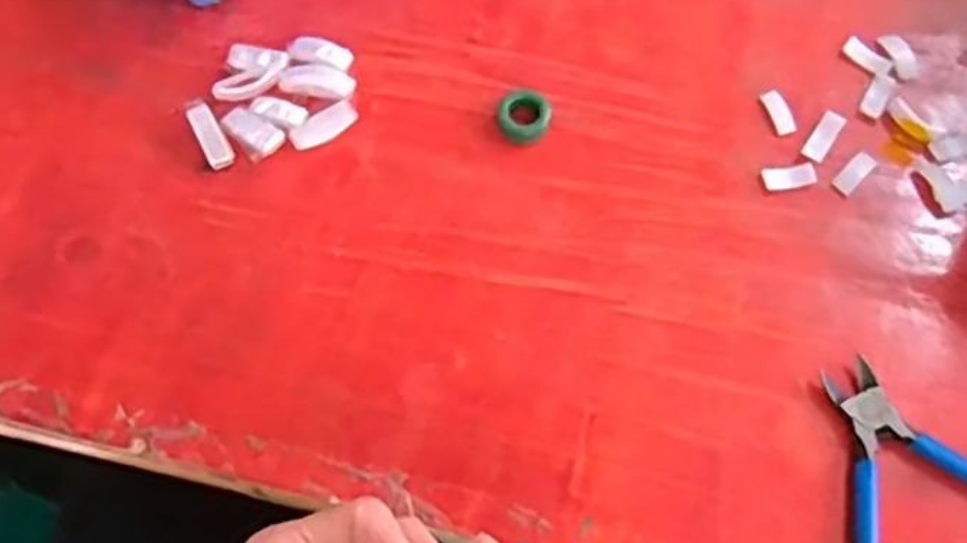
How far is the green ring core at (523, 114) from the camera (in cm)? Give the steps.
Endpoints: (495, 116), (551, 116)
Physical span ≈ 3.3 cm
Span in the image = 551 - 495 = 56 px
Focal length ≈ 870 px
Distance = focal length · physical span / span in the image = 870 · 3.3 / 56 = 51.3 cm
